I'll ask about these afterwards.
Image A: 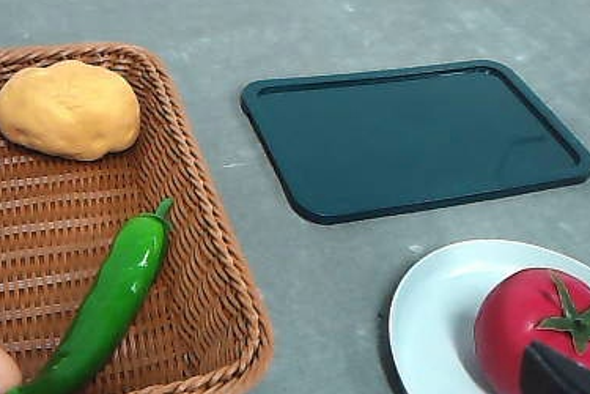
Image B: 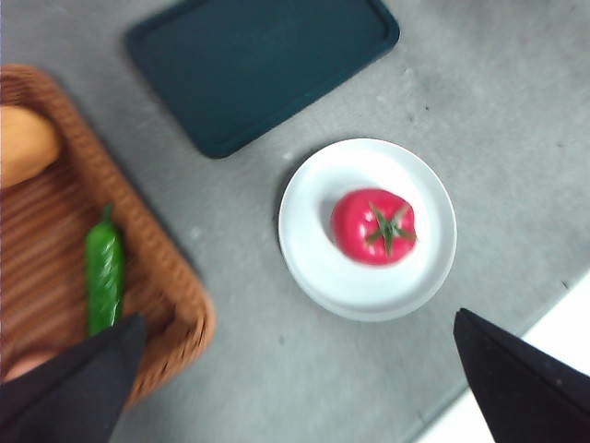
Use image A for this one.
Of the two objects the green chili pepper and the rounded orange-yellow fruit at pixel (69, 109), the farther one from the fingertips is the rounded orange-yellow fruit.
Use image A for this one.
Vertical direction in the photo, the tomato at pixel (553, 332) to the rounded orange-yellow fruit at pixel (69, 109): up.
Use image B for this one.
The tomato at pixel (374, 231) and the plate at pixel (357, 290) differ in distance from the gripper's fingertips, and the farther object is the plate.
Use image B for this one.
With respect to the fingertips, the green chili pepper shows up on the left side of the frame.
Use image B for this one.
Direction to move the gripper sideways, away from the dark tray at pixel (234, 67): right.
